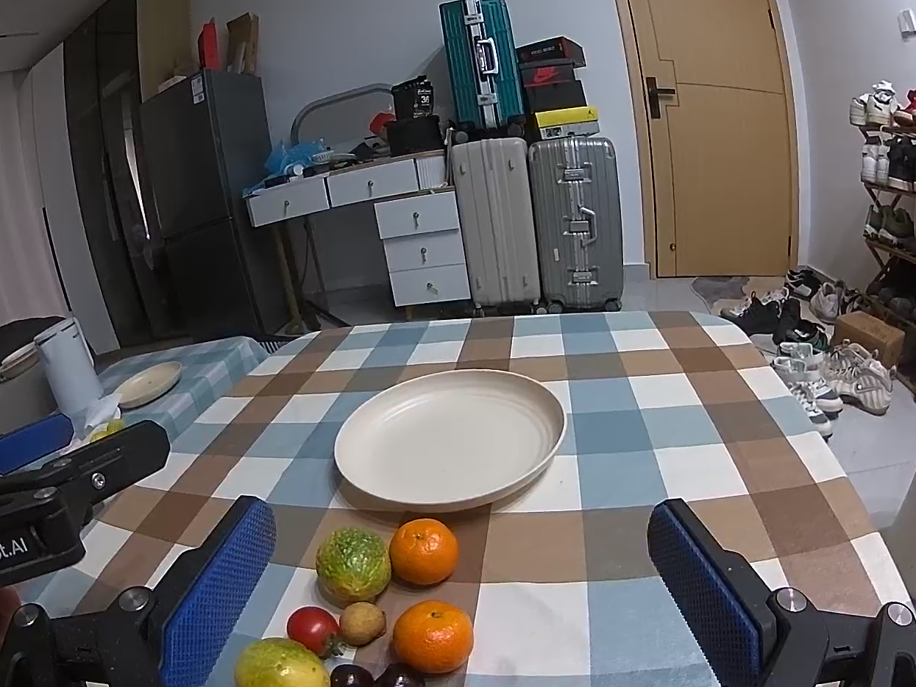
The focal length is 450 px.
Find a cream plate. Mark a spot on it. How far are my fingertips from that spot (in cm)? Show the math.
Where the fingertips would meet: at (465, 503), depth ≈ 12.9 cm
Cream plate: at (450, 437), depth ≈ 40.7 cm
Forward = object depth − fingertip depth = 40.7 − 12.9 = 27.8 cm
Right of the fingertips ≈ -1.1 cm
Down from the fingertips ≈ 1.6 cm
Distance = √(forward² + right² + down²) = √(27.8² + (-1.1)² + 1.6²) = 27.9 cm
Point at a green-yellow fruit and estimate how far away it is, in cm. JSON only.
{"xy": [353, 563], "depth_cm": 24.0}
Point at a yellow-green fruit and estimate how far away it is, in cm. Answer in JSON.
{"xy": [281, 680], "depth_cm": 16.7}
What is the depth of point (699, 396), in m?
0.41
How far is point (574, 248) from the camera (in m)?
1.76
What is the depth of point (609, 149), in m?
1.55
